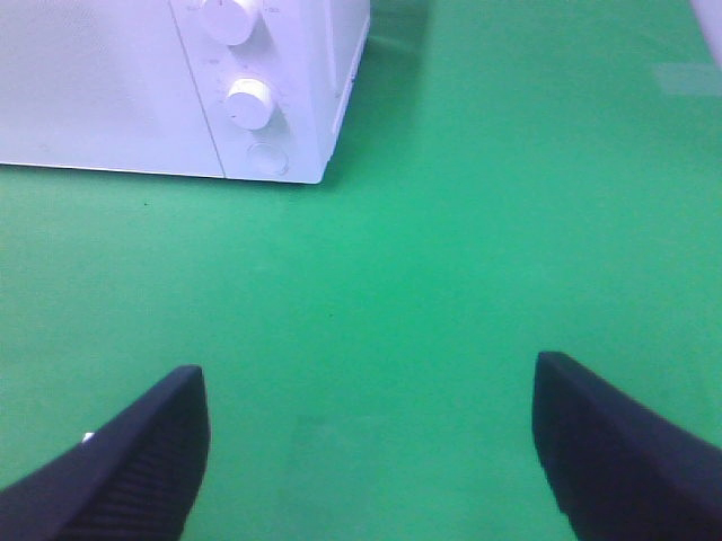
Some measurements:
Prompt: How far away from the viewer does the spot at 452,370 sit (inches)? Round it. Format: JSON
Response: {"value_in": 16}

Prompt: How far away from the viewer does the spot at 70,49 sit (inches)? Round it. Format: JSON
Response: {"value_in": 17}

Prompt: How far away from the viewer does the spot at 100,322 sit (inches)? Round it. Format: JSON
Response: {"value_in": 17}

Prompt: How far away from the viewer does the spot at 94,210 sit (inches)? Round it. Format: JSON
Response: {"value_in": 20}

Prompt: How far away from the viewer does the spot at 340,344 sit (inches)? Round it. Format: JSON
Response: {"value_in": 17}

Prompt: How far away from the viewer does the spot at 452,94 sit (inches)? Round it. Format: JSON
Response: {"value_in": 24}

